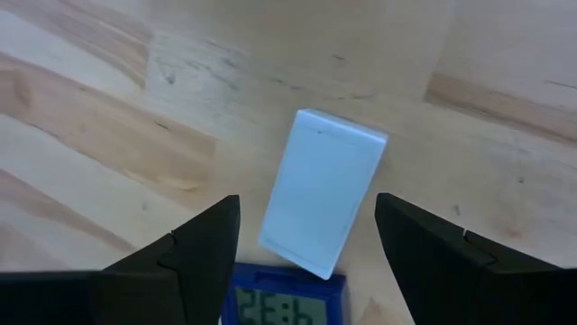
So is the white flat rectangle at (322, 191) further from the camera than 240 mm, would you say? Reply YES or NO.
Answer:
NO
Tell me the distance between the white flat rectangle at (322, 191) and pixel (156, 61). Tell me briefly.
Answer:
Around 106 mm.
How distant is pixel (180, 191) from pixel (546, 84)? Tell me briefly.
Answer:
Around 163 mm.
